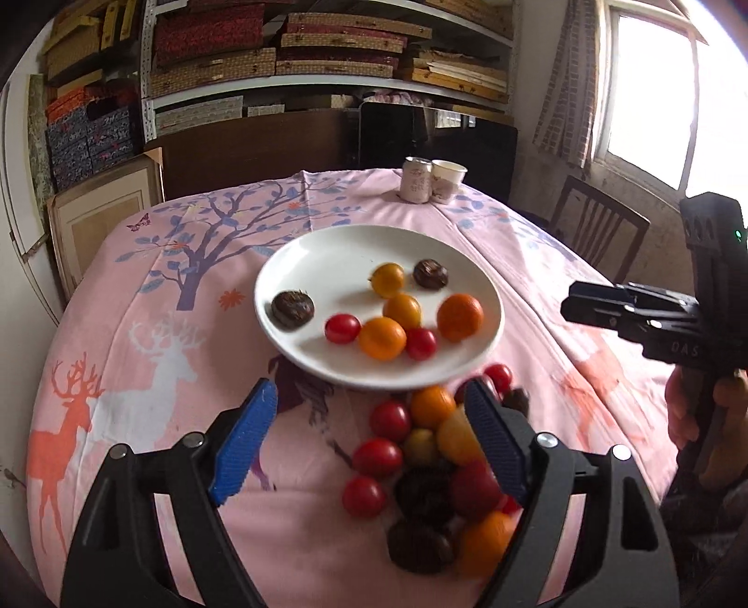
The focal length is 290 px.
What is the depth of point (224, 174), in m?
1.00
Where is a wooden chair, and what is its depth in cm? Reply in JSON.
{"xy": [599, 229], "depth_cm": 73.2}
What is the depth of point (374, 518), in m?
0.15
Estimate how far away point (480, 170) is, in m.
1.36
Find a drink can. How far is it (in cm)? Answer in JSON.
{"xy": [416, 179], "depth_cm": 53.0}
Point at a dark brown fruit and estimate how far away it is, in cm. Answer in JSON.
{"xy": [292, 304], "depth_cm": 25.7}
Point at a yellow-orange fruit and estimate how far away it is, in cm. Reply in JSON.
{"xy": [387, 279], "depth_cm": 30.7}
